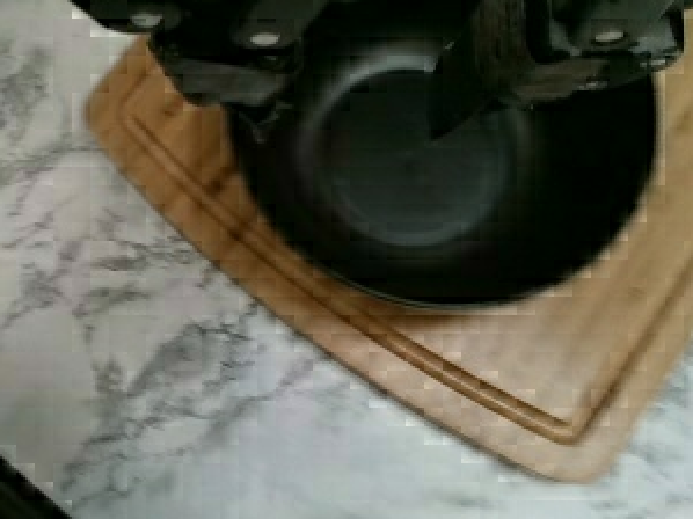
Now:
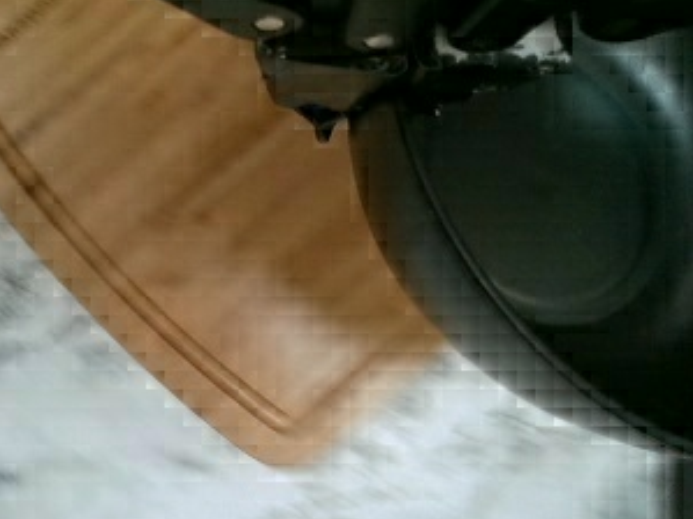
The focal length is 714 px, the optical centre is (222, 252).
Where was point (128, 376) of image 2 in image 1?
[373, 414]
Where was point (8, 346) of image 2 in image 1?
[238, 398]
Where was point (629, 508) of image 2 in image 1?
out of view
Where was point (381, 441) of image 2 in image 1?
[662, 435]
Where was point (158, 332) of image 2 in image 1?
[402, 353]
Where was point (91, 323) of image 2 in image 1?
[320, 360]
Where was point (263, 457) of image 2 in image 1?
[547, 470]
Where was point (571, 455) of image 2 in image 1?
out of view
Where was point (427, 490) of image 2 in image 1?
out of view
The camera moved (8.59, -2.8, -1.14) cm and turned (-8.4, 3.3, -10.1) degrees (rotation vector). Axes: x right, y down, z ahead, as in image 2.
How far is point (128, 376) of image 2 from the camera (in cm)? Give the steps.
In image 1: (373, 414)
Lens distortion: small
With the camera's turn undone = (373, 414) rotated by (8.4, -3.3, 10.1) degrees = (307, 326)
Parallax in x = 307 − 128 = 179 px
Pixels from centre = 307 − 222 = 85 px
Depth = (focal length × move right − pixels from centre × move ahead) ÷ parallax = (714 × 8.59 − 85 × (-1.14)) ÷ 179 = (6133.26 − (-96.9)) ÷ 179 = 6230.16 ÷ 179 = 34.8 cm
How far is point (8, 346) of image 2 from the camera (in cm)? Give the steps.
In image 1: (238, 398)
Lens distortion: small
With the camera's turn undone = (238, 398) rotated by (8.4, -3.3, 10.1) degrees = (181, 289)
Parallax in x = 181 − 8 = 173 px
Pixels from centre = 181 − 222 = -41 px
Depth = (focal length × move right − pixels from centre × move ahead) ÷ parallax = (714 × 8.59 − (-41) × (-1.14)) ÷ 173 = (6133.26 − 46.74) ÷ 173 = 6086.52 ÷ 173 = 35.2 cm
